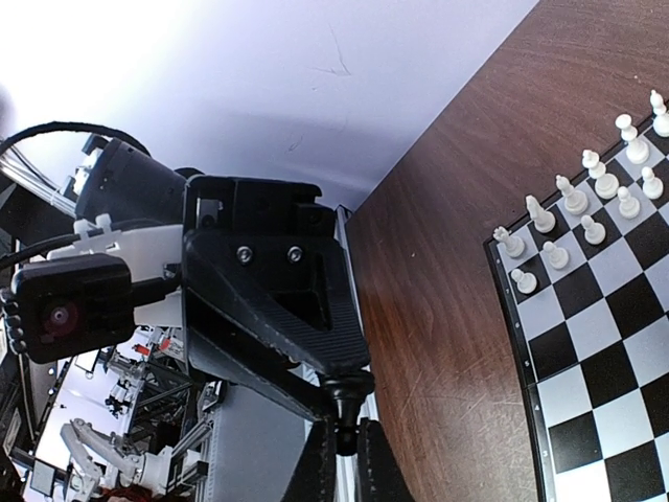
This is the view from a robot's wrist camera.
Checking the spot at pixel (562, 412) against the spot at pixel (612, 446), the farther from the camera turns out to be the spot at pixel (562, 412).
Checking the spot at pixel (405, 114) against the spot at pixel (507, 291), the farther from the camera turns out to be the spot at pixel (405, 114).
Checking the spot at pixel (593, 217) against the spot at pixel (193, 435), the farther from the camera turns out to be the spot at pixel (193, 435).
The scene depth at the spot at pixel (582, 93) is two hundred eighty millimetres.
